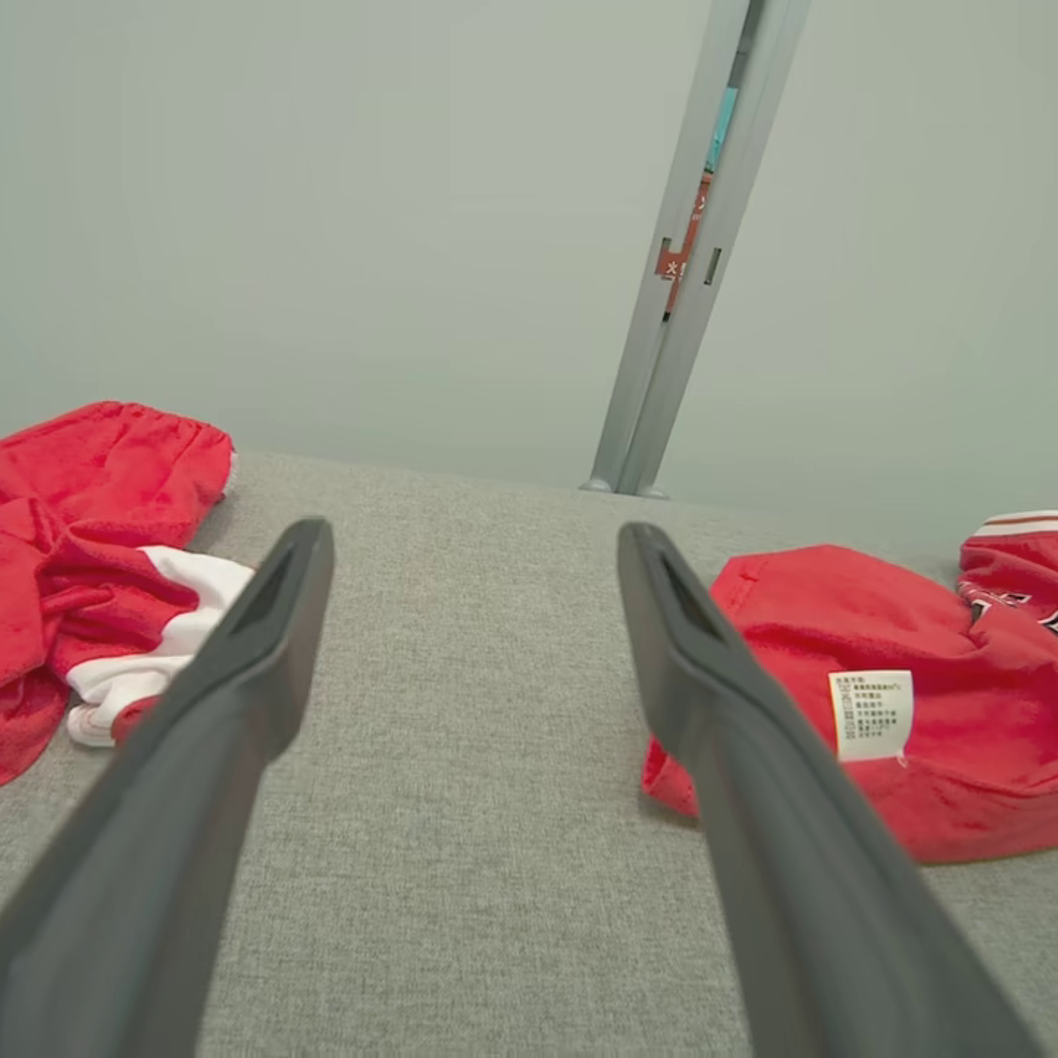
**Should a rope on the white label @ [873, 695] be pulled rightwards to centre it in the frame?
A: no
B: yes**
A: no

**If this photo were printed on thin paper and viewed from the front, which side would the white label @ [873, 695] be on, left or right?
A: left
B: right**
B: right

